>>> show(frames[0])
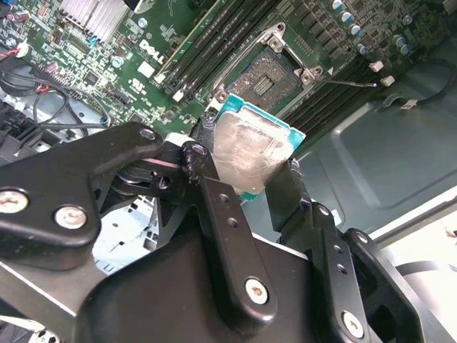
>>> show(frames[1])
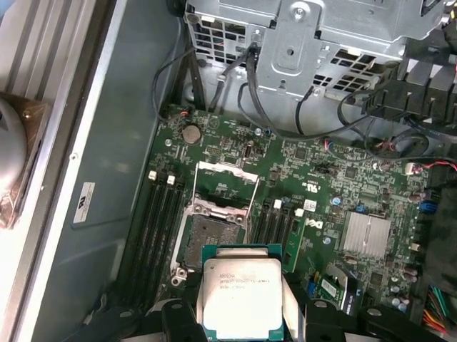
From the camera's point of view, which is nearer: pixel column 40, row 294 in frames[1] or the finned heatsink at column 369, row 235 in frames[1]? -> pixel column 40, row 294 in frames[1]
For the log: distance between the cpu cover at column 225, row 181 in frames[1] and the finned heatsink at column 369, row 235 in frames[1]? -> 16.3 centimeters
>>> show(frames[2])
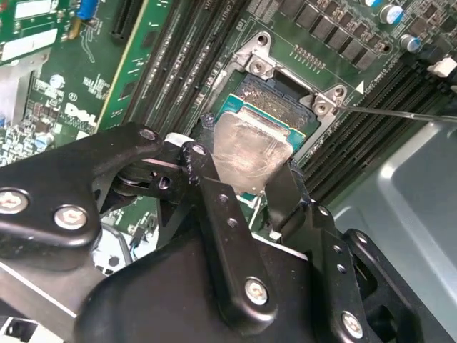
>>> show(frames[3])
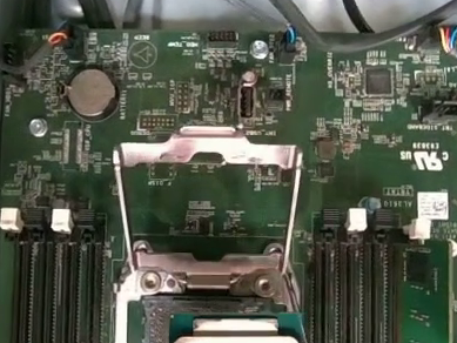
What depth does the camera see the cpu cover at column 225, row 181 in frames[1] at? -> 31.4 centimeters
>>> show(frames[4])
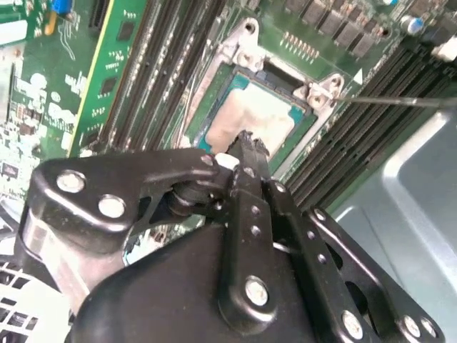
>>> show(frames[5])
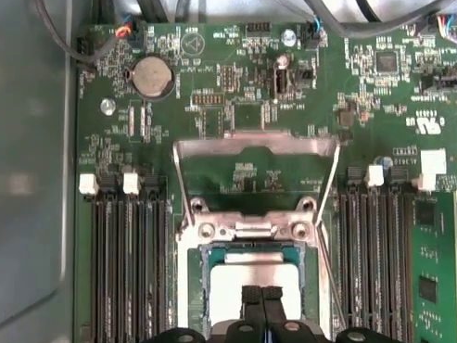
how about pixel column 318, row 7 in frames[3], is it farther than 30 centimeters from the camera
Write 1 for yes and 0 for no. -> 0
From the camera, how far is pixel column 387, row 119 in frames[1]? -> 26.6 centimeters
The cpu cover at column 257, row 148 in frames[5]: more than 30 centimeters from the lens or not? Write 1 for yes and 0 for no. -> 0
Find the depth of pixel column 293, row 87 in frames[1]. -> 23.7 centimeters
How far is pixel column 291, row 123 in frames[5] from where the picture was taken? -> 18.9 centimeters
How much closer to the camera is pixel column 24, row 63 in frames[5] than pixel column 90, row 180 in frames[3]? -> 4.7 centimeters
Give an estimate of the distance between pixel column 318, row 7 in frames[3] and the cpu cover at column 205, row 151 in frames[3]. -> 8.8 centimeters
